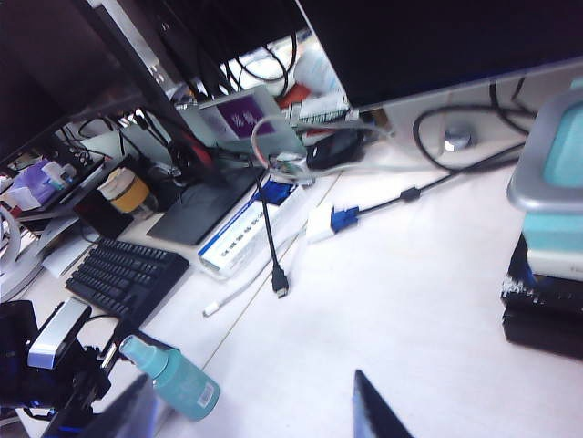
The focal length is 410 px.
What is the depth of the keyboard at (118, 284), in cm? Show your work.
True span ≈ 13.1 cm
Opposite edges: (102, 308), (147, 247)
Span in the image = √((147 - 102)² + (308 - 247)²) = 76 px
Depth = focal length · true span / span in the image = 410 · 13.1 / 76 = 70.7 cm
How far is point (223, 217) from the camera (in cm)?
80.1
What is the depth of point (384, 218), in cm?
54.5
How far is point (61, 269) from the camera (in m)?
1.073
